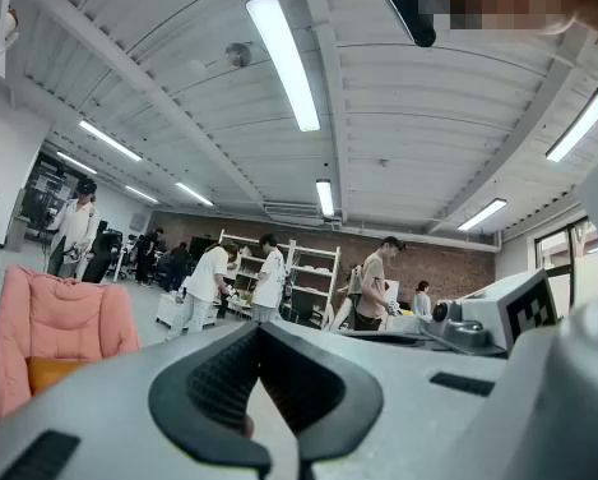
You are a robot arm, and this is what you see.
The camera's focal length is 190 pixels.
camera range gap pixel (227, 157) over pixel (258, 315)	0.9 metres
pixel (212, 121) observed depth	2.2 metres
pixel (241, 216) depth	5.1 metres
